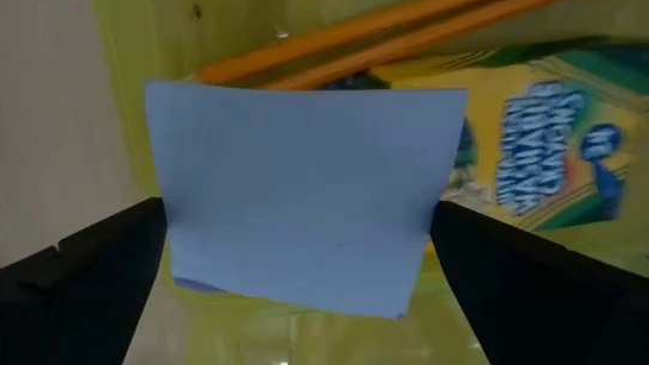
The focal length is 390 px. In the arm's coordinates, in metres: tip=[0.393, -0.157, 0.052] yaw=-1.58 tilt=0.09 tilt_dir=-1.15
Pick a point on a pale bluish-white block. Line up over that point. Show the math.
Pale bluish-white block: pixel (304, 192)
Going straight down, the gripper lands at: (306, 221)
Error right in the image ≈ -0.002 m
Error up in the image ≈ 0.010 m
Image right, in the arm's axes = (cos(yaw), sin(yaw)) = (cos(-1.58), sin(-1.58)) = (-0.009, -1.000)
Image up, in the arm's axes = (-sin(yaw), cos(yaw)) = (1.000, -0.009)
Move = error right × image right + error up × image up = -0.002 × (-0.009, -1.000) + 0.010 × (1.000, -0.009) = (0.010, 0.002) m
Target = tip + move = (0.393, -0.157) + (0.010, 0.002) = (0.403, -0.155) m
Distance to move = √(0.010² + 0.002²) = 0.010 m
Lined up already (within 0.02 m)? 0.010 < 0.02, so yes
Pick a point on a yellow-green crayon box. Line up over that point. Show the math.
Yellow-green crayon box: pixel (536, 163)
Going straight down, the gripper lands at: (306, 221)
Error right in the image ≈ 0.096 m
Error up in the image ≈ 0.003 m
Image right, in the arm's axes = (cos(yaw), sin(yaw)) = (cos(-1.58), sin(-1.58)) = (-0.009, -1.000)
Image up, in the arm's axes = (-sin(yaw), cos(yaw)) = (1.000, -0.009)
Move = error right × image right + error up × image up = 0.096 × (-0.009, -1.000) + 0.003 × (1.000, -0.009) = (0.002, -0.096) m
Target = tip + move = (0.393, -0.157) + (0.002, -0.096) = (0.395, -0.253) m
Distance to move = √(0.002² + (-0.096)²) = 0.096 m
Lined up already (within 0.02 m)? 0.096 ≥ 0.02, so no
